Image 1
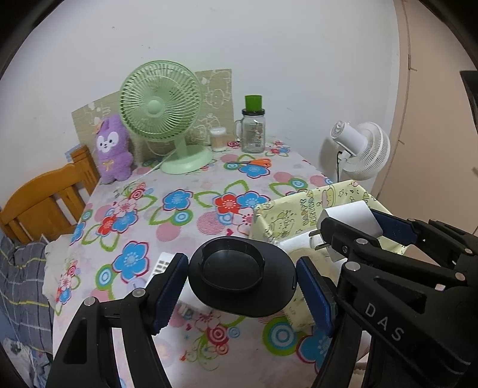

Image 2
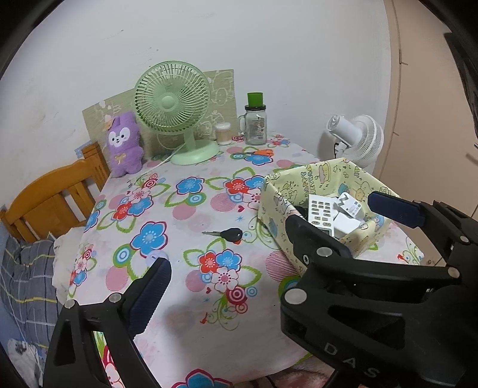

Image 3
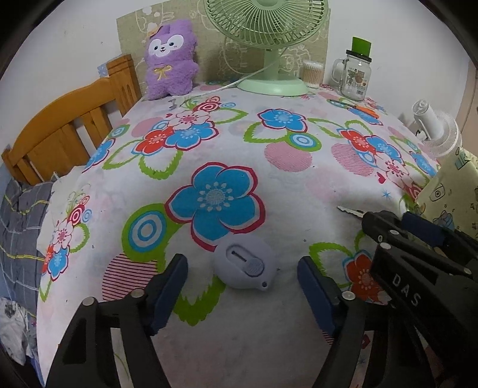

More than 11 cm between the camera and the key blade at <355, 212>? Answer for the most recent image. yes
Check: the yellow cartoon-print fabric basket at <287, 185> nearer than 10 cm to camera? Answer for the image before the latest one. no
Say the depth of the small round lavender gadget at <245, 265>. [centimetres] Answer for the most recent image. Estimated at 11.2 cm.
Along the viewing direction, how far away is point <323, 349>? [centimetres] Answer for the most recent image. About 8.3 cm.
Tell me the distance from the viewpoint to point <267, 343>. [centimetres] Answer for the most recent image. 9.0 cm or so.
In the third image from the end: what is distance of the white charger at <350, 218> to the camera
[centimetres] Somewhere near 12.7 cm.
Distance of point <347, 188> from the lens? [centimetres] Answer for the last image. Depth: 16.4 cm.
